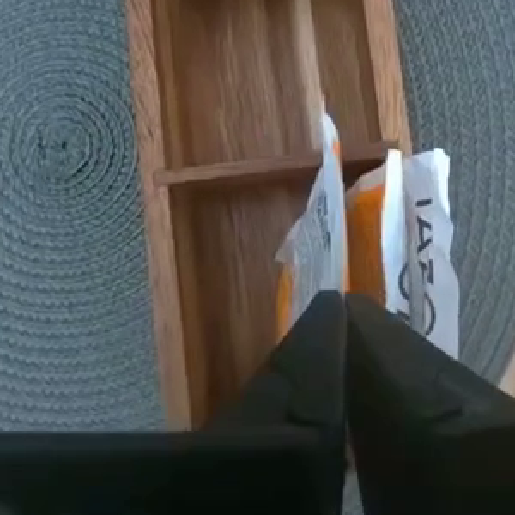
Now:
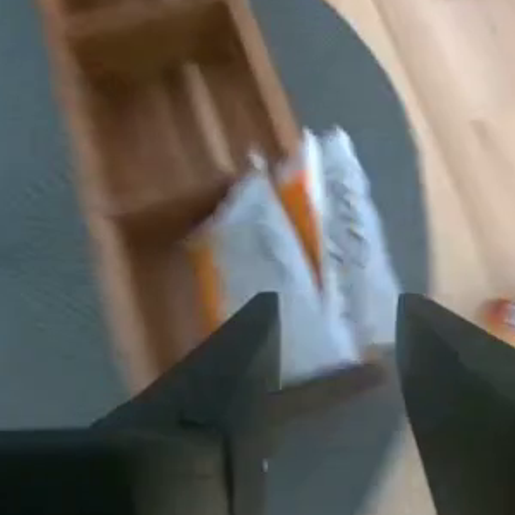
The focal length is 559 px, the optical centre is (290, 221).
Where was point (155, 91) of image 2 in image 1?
[251, 2]
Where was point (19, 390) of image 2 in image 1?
[72, 322]
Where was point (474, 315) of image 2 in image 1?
out of view
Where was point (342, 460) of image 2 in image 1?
hidden
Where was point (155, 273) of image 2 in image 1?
[217, 235]
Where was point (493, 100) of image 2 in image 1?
out of view
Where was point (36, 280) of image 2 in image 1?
[98, 212]
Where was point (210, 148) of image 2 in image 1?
[303, 94]
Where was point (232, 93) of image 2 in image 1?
[342, 25]
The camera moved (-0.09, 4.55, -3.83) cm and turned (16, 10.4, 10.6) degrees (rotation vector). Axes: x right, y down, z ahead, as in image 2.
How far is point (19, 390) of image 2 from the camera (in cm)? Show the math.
In image 1: (72, 322)
Lens distortion: small
With the camera's turn undone = (72, 322) rotated by (-16, -10.4, -10.6) degrees = (-45, 576)
Disparity in y = 576 - 390 = 186 px
Pixels from centre = 576 - 221 = 355 px
Depth = (focal length × move down - pixels from centre × move ahead) / disparity = (559 × 4.55 - 355 × (-3.83)) / 186 = (2543.45 - (-1359.65)) / 186 = 3903.1 / 186 = 21.0 cm
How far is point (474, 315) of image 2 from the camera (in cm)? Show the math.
In image 1: out of view, so can't triangulate
Depth by eye ≈ 23.3 cm
